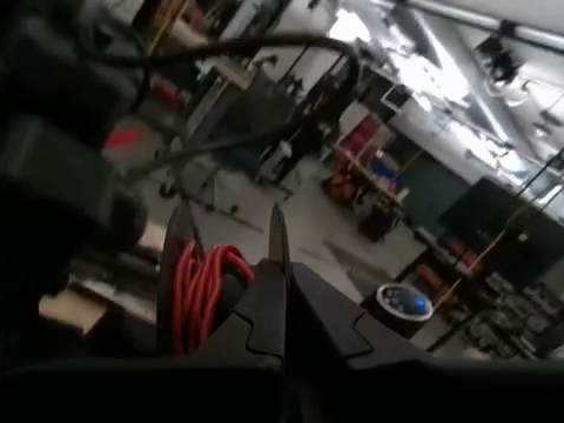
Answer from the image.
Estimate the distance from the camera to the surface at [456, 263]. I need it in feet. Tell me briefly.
8.0 feet, roughly.
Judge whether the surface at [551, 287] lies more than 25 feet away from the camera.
No.
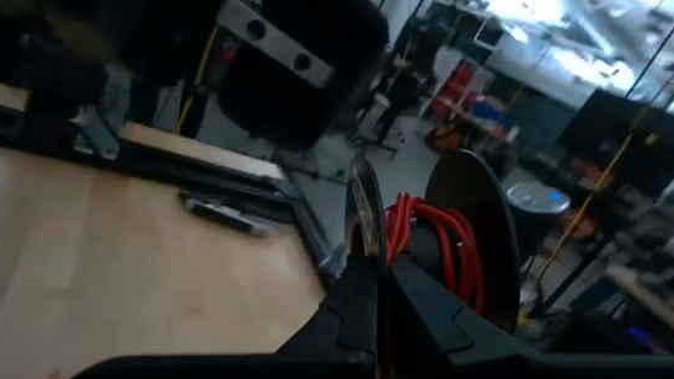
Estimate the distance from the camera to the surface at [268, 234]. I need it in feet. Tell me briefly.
2.0 feet, roughly.
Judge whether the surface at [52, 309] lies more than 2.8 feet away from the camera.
No.
